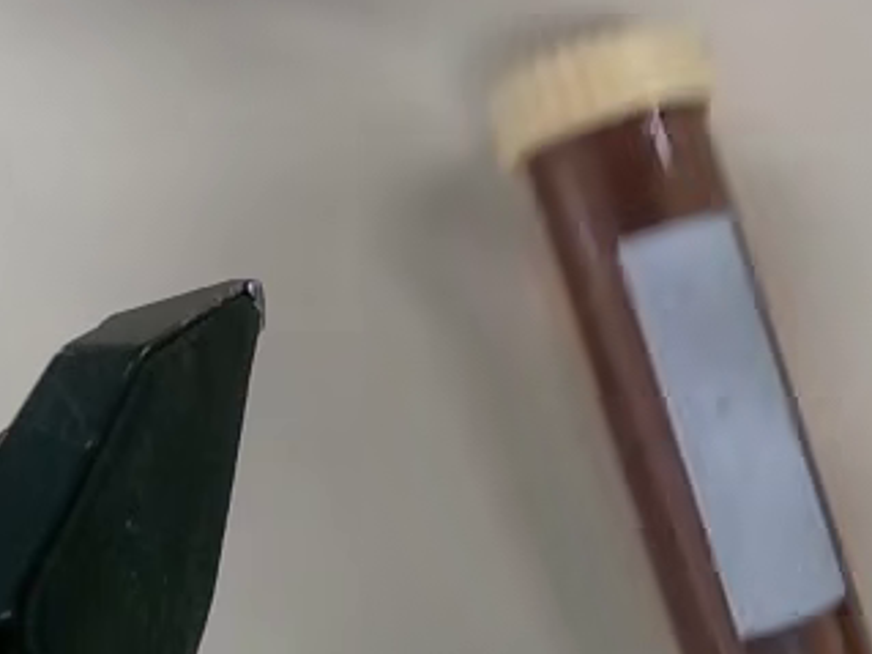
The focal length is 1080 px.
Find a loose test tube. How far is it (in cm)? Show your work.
Position in the image: (692, 441)
Endpoints: (607, 413), (780, 364)
Size in the image = √((780 - 607)² + (413 - 364)²) = 180 px
True size ≈ 2.6 cm
Depth = focal length · true size / size in the image = 1080 · 2.6 / 180 = 15.6 cm
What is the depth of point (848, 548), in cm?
16.4
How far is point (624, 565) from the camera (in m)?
0.166
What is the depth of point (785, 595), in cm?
15.1
